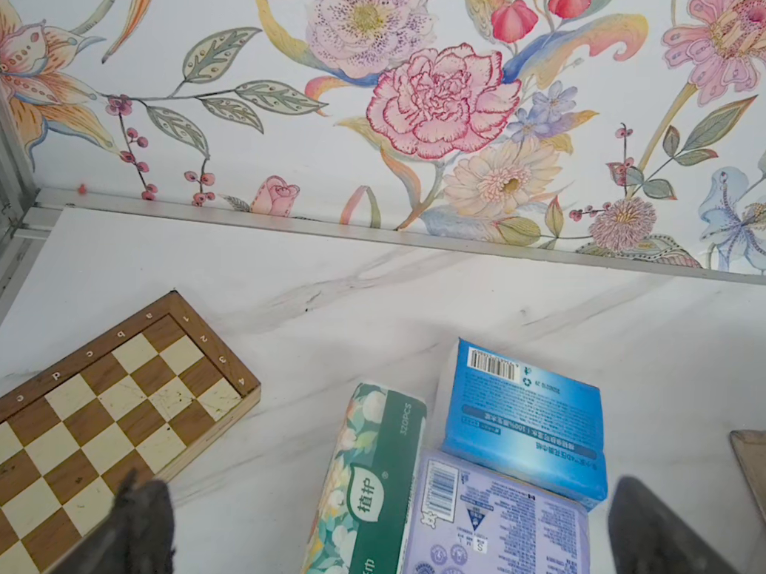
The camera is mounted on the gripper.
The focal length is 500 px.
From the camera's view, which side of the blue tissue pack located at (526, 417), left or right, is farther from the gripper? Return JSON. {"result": "right"}
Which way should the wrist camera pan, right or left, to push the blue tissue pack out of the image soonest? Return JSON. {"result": "left"}
